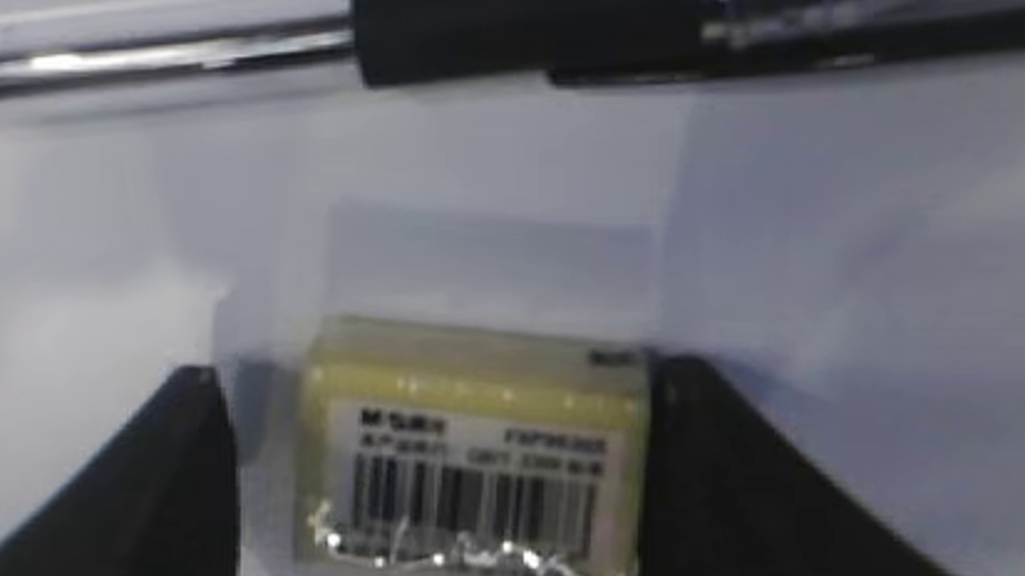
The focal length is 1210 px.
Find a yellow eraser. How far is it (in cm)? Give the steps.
Location: (475, 460)
Edge pixels: (297, 434), (644, 475)
Span in pixels = √((644 − 297)² + (475 − 434)²) = 349 px
True span ≈ 3.1 cm
Depth = focal length × true span ÷ span in pixels = 1210 × 3.1 ÷ 349 = 10.7 cm
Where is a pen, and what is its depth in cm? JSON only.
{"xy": [512, 21], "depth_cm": 10.1}
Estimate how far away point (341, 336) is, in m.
0.11
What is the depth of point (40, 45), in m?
0.11
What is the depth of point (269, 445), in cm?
12.2
